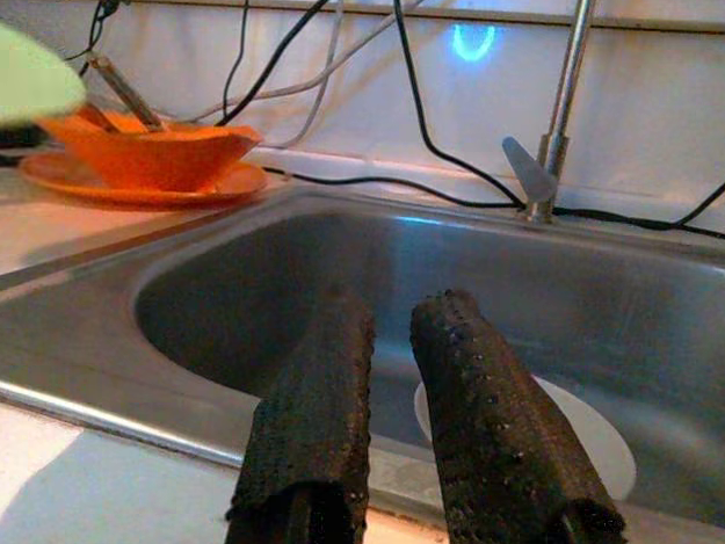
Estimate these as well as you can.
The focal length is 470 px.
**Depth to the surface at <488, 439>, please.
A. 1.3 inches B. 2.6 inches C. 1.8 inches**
B

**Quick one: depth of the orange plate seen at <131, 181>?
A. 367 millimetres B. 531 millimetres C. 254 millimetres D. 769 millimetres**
A

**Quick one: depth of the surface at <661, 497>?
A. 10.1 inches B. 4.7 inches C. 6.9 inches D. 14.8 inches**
D

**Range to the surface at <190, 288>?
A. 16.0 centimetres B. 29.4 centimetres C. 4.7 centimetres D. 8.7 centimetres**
B

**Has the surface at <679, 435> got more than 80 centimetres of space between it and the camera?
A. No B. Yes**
A

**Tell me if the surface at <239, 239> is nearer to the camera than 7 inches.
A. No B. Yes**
A

